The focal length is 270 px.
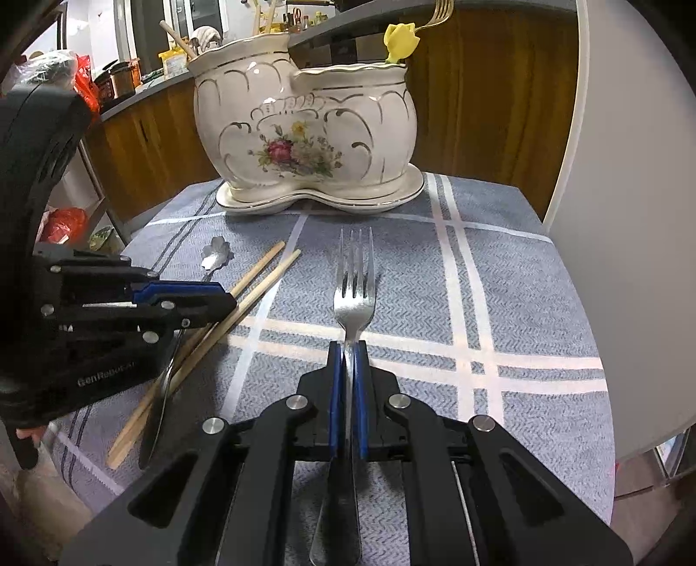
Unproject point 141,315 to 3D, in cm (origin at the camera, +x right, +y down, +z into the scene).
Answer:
(-8.8, 1.3, 9.1)

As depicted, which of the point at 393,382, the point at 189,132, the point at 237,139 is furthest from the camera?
the point at 189,132

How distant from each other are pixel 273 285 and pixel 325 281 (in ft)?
0.110

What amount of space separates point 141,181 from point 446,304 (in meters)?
1.686

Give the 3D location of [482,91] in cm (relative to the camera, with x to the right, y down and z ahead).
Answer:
(21.8, -30.7, 30.0)

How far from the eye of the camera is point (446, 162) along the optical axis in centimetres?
46.7

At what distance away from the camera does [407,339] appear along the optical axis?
0.440ft

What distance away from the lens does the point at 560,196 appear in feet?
0.620

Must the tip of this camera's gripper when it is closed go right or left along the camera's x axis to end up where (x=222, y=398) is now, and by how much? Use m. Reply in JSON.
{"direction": "left", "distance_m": 0.063}

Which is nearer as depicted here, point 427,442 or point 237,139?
point 427,442

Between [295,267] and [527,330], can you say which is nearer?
[527,330]

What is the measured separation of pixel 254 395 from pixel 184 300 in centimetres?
6.1

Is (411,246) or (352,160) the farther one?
(411,246)

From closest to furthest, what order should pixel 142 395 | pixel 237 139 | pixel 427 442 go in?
pixel 427 442 < pixel 142 395 < pixel 237 139

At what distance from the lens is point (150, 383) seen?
0.399ft

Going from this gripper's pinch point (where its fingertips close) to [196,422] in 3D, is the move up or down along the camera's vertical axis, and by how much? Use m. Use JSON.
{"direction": "down", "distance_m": 0.033}

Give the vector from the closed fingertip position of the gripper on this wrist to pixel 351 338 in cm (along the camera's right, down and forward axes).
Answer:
(0.2, -0.9, 0.7)

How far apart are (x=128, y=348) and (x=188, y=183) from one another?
1606 millimetres

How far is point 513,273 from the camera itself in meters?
0.157

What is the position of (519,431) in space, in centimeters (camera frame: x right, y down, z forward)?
(8.1, 6.8, 9.1)

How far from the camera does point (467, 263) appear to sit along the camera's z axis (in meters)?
0.166

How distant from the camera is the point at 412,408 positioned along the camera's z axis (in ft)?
0.245

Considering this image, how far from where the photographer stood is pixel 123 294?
4.41 inches

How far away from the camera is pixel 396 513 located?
0.253 feet

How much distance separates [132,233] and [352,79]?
181.3cm

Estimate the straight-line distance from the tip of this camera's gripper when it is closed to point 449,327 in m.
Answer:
0.057

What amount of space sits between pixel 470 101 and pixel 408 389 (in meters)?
0.455
